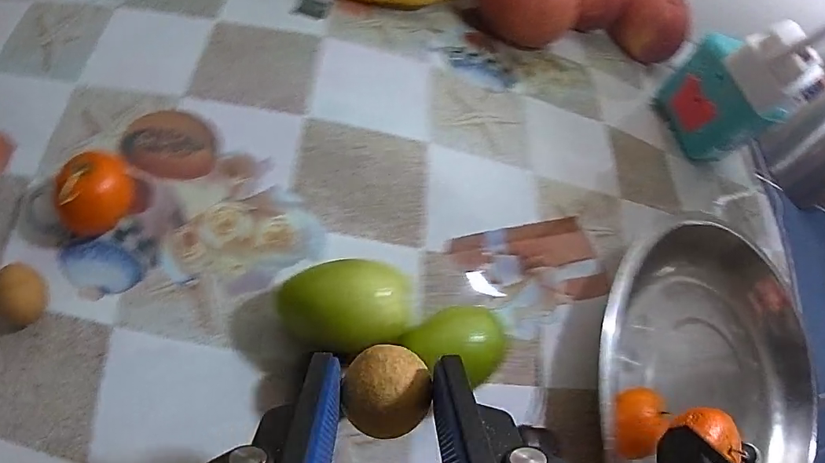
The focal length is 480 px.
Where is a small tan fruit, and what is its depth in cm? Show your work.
Location: (387, 391)
Opposite edges: (386, 344), (386, 438)
Size in the image = 438 - 344 = 94 px
True size ≈ 2.5 cm
Depth = focal length × true size / size in the image = 480 × 2.5 / 94 = 12.8 cm
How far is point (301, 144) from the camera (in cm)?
23.9
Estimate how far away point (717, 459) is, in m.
0.127
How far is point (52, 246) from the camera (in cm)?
18.6
